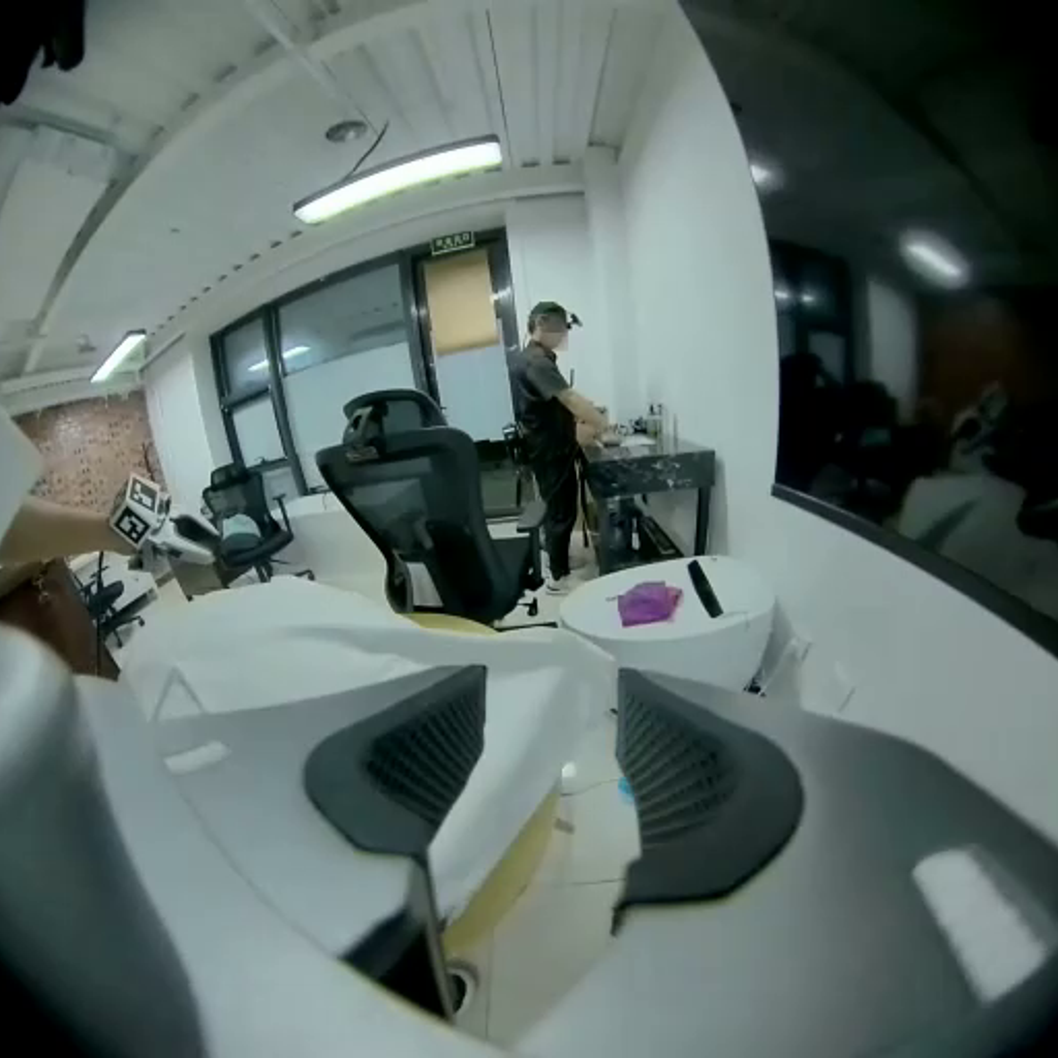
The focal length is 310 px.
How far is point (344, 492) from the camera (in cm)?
82.0
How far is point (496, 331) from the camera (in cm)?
241.4
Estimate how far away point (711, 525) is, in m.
1.244
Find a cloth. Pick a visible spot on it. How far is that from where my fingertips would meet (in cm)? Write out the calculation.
Where the fingertips would meet: pixel (534, 666), depth ≈ 10.7 cm
Cloth: pixel (649, 604), depth ≈ 88.2 cm
Ahead = object depth - fingertip depth = 88.2 - 10.7 = 77.5 cm
Right of the fingertips ≈ 29.1 cm
Down from the fingertips ≈ 19.8 cm
Straight-line distance = √(ahead² + right² + down²) = √(77.5² + 29.1² + 19.8²) = 85.1 cm
